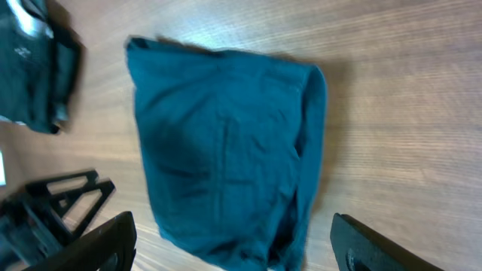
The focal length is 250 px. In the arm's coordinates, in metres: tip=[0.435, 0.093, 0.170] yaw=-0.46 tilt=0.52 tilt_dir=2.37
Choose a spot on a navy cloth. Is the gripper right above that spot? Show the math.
Navy cloth: pixel (231, 104)
Spot straight below the gripper: (319, 132)
Error right in the picture ≈ -0.095 m
Error up in the picture ≈ 0.019 m
Picture right, in the arm's axes = (cos(yaw), sin(yaw)) = (cos(-0.46), sin(-0.46)) = (0.896, -0.444)
Picture up, in the arm's axes = (-sin(yaw), cos(yaw)) = (0.444, 0.896)
Move = error right × picture right + error up × picture up = -0.095 × (0.896, -0.444) + 0.019 × (0.444, 0.896) = (-0.077, 0.059) m
Goal = tip + move = (0.435, 0.093) + (-0.077, 0.059) = (0.358, 0.152) m
Distance to move = √((-0.077)² + 0.059²) = 0.097 m
Lined up (within 0.02 m)? 0.097 ≥ 0.02, so no
